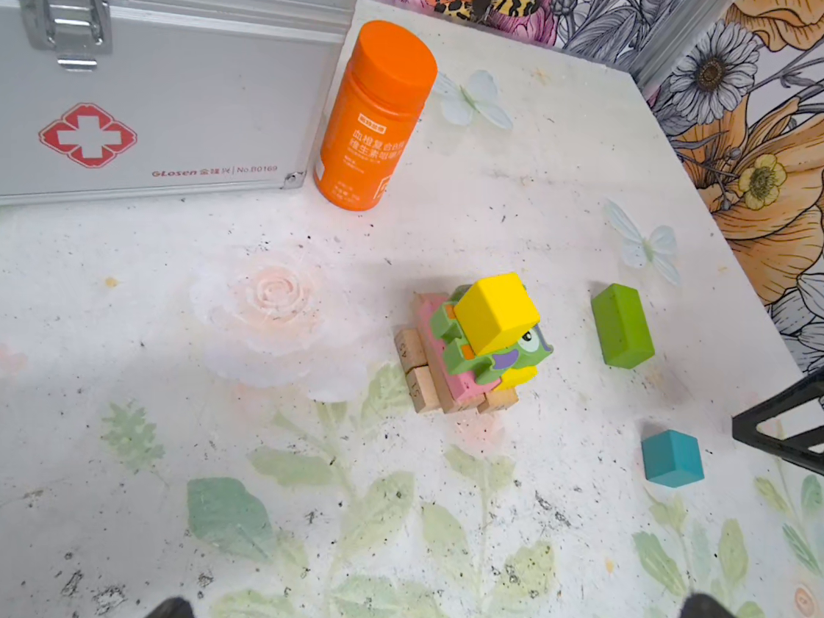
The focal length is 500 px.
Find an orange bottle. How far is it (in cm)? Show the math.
Pixel: (392, 70)
Edge pixels: (335, 103), (411, 131)
Apparent size = √((411 - 335)² + (131 - 103)²) = 81 px
Physical size ≈ 5.0 cm
Distance from the camera = focal length × physical size / apparent size = 500 × 5.0 / 81 = 30.9 cm
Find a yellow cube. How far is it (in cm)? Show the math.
Pixel: (494, 311)
Edge pixels: (463, 330), (527, 294)
Apparent size = √((527 - 463)² + (330 - 294)²) = 73 px
Physical size ≈ 4.0 cm
Distance from the camera = focal length × physical size / apparent size = 500 × 4.0 / 73 = 27.4 cm
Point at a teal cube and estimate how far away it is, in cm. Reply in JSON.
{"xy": [671, 449], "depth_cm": 37.4}
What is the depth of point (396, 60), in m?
0.29
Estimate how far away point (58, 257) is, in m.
0.27
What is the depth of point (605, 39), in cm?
70.9
